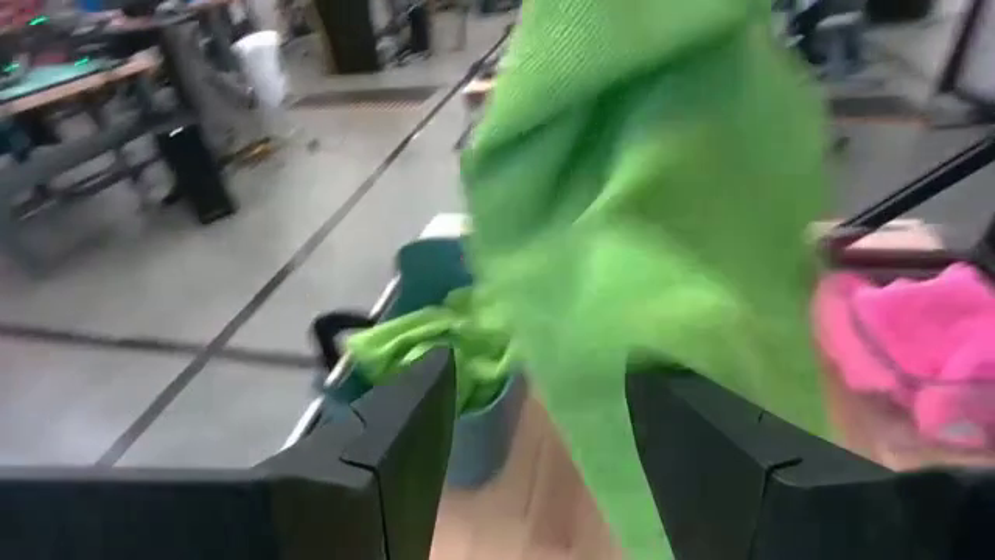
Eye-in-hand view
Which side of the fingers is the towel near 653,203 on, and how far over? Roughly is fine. Measured left/right from the fingertips, the towel near 653,203 sits 2 cm right.
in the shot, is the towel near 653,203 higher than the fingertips Yes.
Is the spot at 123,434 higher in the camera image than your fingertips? No.
